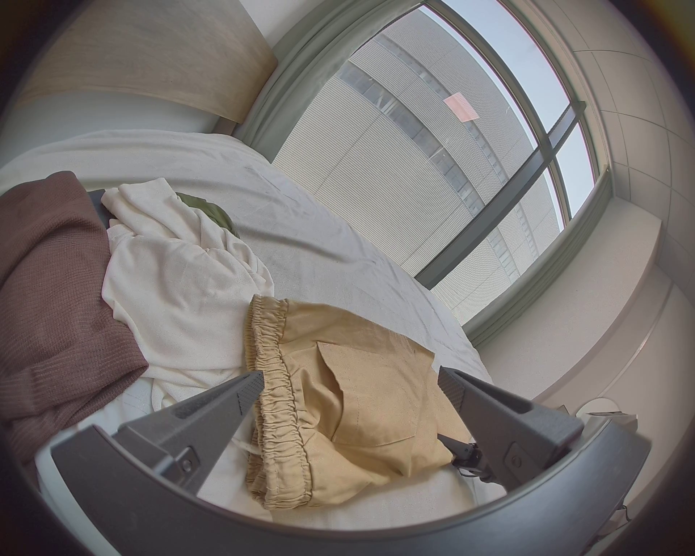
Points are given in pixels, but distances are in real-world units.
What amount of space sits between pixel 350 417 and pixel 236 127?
1226 millimetres

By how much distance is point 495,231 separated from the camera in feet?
3.967

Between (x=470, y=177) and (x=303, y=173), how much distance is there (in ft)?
3.787

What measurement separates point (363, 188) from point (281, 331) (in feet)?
3.729

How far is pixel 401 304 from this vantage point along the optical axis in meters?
0.638

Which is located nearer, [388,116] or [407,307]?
[407,307]

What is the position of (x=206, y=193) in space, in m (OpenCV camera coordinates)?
(-0.283, -0.171, 0.301)

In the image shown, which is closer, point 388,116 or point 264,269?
point 264,269

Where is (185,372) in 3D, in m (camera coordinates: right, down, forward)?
(-0.110, 0.064, 0.093)

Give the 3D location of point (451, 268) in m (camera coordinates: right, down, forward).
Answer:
(0.785, -0.076, 1.310)

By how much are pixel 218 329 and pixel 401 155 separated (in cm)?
127.5

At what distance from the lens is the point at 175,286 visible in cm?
11.7

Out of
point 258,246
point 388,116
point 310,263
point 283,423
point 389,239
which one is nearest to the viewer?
point 283,423

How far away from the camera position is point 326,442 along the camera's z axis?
118mm

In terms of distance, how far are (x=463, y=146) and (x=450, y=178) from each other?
0.255 m

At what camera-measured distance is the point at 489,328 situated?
1.567 m

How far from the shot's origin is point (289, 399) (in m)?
0.113

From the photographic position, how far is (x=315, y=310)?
0.186m

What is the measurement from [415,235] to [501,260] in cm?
85.4

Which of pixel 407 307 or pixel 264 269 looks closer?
pixel 264 269

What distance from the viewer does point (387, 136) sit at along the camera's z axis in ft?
3.111

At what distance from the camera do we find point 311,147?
943 mm

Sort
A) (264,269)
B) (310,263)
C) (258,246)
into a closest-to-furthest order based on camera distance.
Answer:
1. (264,269)
2. (258,246)
3. (310,263)
